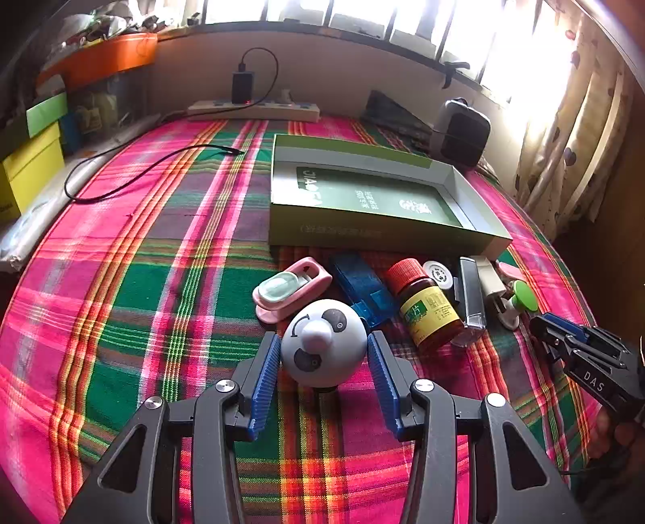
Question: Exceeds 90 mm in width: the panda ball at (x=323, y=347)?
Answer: nope

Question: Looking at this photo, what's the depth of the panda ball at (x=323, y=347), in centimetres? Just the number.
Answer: 10.5

